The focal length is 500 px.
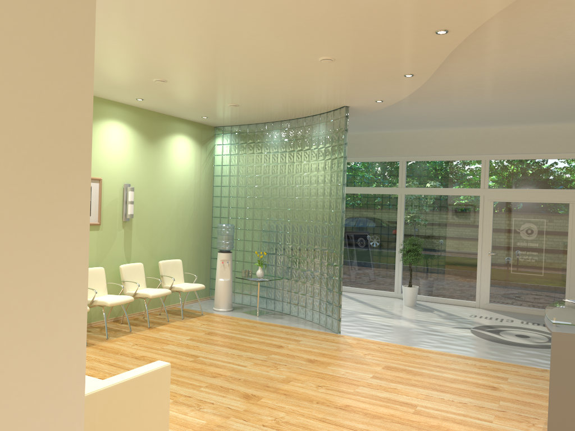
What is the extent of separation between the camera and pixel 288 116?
27.1 ft

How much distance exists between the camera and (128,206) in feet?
25.2

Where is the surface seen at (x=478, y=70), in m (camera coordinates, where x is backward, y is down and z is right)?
(-5.78, -1.68, 2.22)

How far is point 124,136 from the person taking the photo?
7.70 metres

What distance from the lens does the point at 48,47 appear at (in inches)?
81.7

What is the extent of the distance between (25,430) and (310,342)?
5.07m

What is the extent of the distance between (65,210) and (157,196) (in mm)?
6318

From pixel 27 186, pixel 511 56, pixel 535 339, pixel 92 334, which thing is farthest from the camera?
pixel 535 339

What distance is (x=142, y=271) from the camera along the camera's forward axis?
25.9ft

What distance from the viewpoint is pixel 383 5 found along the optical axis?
145 inches

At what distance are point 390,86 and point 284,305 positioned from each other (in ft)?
14.0

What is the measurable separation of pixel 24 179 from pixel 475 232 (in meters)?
9.17

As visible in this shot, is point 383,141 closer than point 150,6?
No

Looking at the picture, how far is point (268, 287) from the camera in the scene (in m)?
8.89

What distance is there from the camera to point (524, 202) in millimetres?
9403

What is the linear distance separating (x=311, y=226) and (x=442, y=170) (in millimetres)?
3593

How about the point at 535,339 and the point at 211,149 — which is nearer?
the point at 535,339

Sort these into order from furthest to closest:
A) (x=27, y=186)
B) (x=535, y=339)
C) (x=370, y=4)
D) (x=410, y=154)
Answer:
(x=410, y=154) → (x=535, y=339) → (x=370, y=4) → (x=27, y=186)

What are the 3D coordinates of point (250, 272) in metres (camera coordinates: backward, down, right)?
(-8.57, 0.98, -0.64)

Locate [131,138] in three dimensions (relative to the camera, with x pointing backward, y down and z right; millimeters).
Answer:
(-7826, -1213, -2449)

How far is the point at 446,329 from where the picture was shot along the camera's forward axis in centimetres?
788

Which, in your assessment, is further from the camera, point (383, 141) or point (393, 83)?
point (383, 141)

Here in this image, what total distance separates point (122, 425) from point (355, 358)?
3643 millimetres
